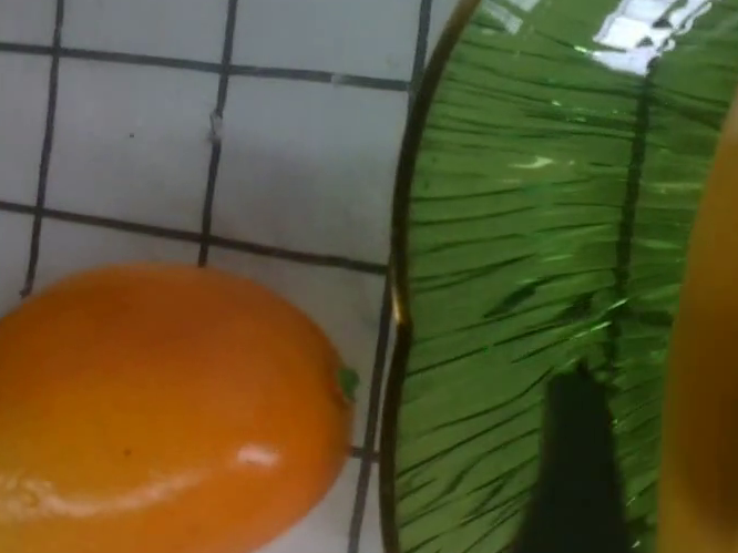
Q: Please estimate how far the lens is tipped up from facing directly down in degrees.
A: 23
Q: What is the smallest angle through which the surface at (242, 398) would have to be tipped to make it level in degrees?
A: 43
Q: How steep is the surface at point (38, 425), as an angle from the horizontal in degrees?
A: 8
